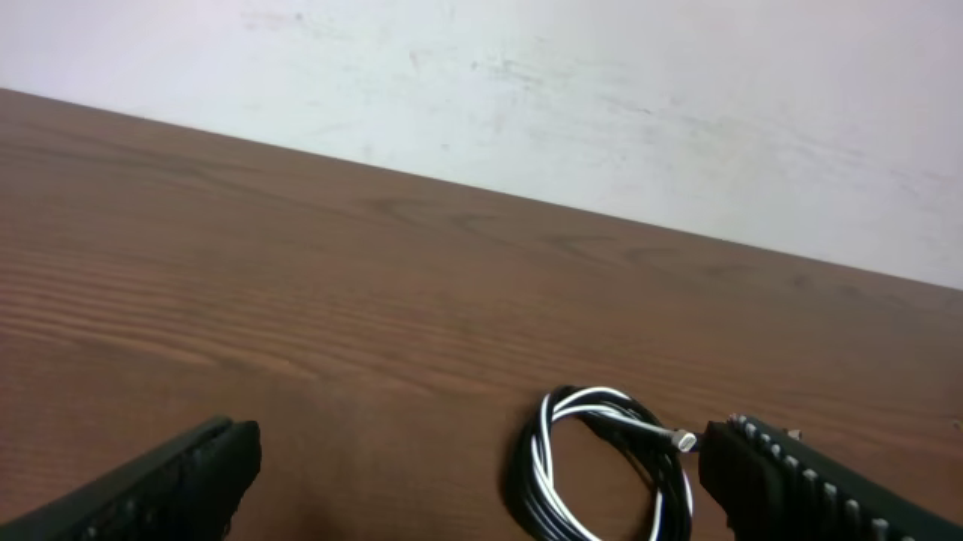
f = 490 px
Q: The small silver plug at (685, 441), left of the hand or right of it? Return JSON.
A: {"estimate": "right"}
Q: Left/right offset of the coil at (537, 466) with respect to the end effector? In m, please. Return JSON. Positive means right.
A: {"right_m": 0.029}
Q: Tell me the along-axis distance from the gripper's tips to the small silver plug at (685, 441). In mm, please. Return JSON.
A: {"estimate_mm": 151}
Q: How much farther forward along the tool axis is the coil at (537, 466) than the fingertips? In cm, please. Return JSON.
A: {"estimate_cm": 11.8}
